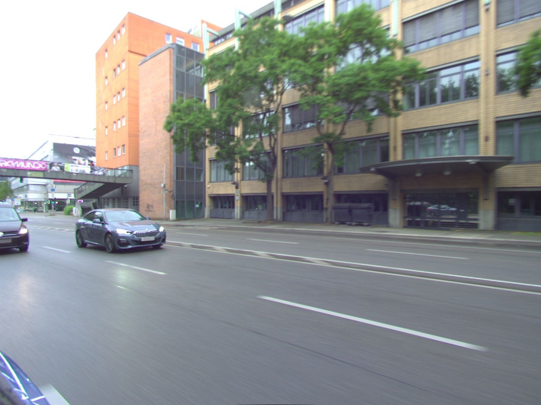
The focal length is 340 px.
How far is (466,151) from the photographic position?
22.2 meters

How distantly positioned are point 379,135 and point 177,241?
17.9 m

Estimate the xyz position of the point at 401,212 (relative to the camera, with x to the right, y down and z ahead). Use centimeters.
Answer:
(970, 70, 2472)

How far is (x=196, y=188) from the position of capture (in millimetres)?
40169

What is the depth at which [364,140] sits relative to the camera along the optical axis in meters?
26.9

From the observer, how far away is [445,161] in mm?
19228

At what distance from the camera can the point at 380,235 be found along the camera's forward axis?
17412 millimetres

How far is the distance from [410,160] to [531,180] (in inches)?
270

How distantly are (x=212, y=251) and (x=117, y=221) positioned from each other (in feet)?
14.4

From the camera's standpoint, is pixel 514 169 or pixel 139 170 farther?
pixel 139 170

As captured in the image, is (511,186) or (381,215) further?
(381,215)

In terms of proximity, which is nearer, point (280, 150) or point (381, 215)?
point (381, 215)

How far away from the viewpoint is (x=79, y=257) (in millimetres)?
10382

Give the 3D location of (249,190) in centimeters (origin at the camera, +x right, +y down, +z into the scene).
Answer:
(-228, -125, 3585)

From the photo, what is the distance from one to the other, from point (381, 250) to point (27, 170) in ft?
123

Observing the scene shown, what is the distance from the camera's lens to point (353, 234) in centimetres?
1848

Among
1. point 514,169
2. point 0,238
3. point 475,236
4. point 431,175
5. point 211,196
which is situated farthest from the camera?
point 211,196

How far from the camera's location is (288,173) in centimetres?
3292

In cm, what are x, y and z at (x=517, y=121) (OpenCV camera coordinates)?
(1483, -475, 1991)

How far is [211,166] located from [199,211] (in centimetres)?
579

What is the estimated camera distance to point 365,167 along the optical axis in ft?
89.7

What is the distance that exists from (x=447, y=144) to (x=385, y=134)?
4393 millimetres

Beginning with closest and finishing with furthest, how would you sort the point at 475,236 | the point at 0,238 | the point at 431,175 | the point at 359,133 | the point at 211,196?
the point at 0,238 < the point at 475,236 < the point at 431,175 < the point at 359,133 < the point at 211,196
